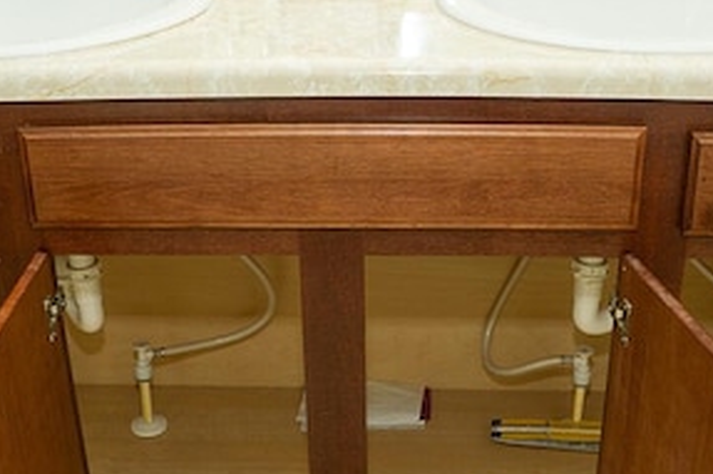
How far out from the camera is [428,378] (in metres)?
1.97

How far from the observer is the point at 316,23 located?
4.47 feet

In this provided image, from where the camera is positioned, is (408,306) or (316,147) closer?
(316,147)

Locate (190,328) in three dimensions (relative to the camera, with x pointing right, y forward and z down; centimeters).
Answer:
(-28, 195, 16)

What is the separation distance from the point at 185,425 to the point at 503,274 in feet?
1.91

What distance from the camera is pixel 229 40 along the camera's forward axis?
1.31 metres

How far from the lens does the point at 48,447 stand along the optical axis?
132 centimetres

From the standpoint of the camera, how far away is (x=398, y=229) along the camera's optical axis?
50.8 inches

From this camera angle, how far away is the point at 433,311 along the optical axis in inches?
75.2

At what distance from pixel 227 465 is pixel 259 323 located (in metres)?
0.24

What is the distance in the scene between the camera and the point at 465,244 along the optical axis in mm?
1295

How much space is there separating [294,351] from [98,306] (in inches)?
19.5

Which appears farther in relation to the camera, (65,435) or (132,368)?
(132,368)

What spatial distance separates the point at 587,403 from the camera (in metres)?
1.95

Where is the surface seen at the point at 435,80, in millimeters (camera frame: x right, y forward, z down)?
(84, 1221, -163)

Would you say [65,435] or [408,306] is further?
[408,306]

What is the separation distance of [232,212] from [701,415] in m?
0.55

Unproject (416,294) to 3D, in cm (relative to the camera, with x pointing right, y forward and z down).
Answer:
(10, 190, 10)

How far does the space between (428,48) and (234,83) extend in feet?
0.71

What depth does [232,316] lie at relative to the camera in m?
1.94

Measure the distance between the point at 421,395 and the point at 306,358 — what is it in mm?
588
